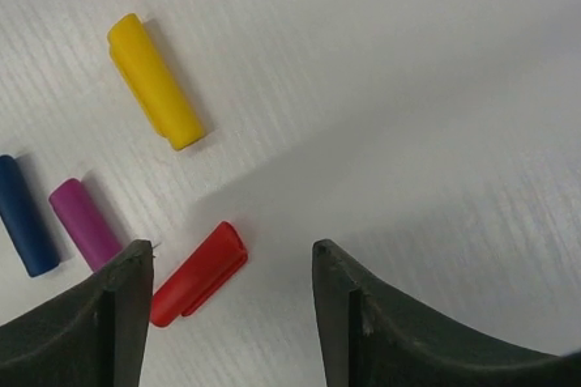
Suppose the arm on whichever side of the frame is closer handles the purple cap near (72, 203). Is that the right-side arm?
no
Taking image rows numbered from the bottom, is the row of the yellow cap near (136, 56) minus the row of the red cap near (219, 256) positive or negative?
positive
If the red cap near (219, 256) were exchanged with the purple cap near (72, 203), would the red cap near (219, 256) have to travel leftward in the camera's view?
yes
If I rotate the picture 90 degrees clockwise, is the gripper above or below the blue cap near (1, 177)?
below
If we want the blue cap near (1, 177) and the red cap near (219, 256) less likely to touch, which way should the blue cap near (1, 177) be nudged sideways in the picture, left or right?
left
